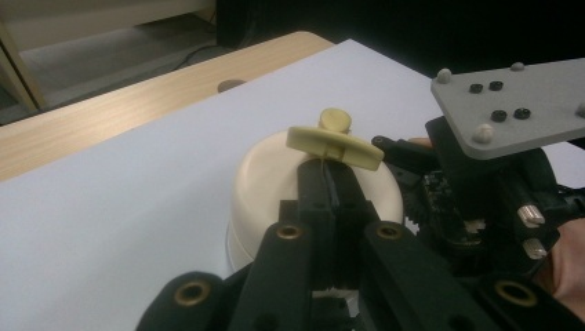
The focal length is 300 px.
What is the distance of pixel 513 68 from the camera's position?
11.9 centimetres

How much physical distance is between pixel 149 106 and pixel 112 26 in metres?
1.226

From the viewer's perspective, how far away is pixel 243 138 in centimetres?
31.3

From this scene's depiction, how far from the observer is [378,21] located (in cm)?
64.6

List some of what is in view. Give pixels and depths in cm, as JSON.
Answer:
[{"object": "cream container", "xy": [266, 182], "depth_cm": 11.8}, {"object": "crank handle", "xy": [335, 145], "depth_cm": 10.0}]

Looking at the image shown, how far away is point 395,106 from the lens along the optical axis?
1.325ft

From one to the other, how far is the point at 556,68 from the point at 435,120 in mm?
46

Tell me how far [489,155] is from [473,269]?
0.064 m

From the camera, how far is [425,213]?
0.484ft

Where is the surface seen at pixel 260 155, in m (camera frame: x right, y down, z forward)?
(-0.014, -0.005, 0.128)

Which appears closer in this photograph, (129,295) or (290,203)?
(290,203)

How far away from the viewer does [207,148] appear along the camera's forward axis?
0.296 meters

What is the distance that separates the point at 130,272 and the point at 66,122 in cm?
21.5

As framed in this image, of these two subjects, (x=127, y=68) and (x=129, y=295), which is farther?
(x=127, y=68)

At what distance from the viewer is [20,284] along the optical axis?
0.188 metres

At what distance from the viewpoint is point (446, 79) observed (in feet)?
0.402

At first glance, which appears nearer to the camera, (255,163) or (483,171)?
(483,171)

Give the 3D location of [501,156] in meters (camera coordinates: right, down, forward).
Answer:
(0.071, -0.003, 0.101)
